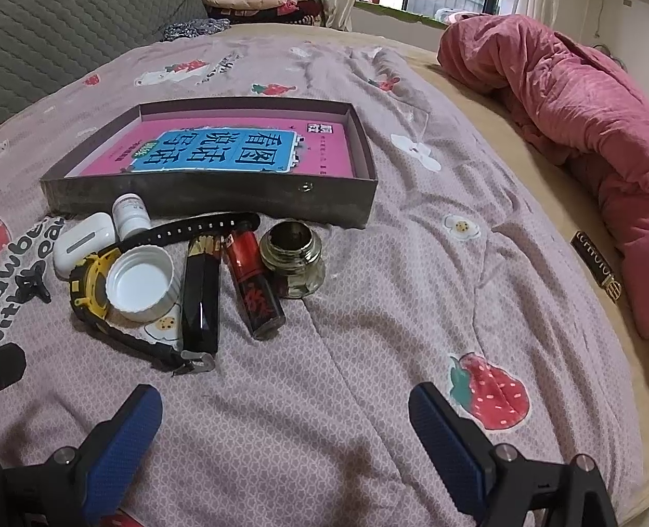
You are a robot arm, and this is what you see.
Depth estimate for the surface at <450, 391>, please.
Maybe 16.3 centimeters.
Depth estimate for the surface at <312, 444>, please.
Maybe 13.1 centimeters.
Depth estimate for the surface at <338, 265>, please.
Maybe 20.9 centimeters.
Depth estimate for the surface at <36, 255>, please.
Maybe 18.6 centimeters.
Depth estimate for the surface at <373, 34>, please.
Maybe 221.6 centimeters.
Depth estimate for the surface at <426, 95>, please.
Maybe 48.5 centimeters.
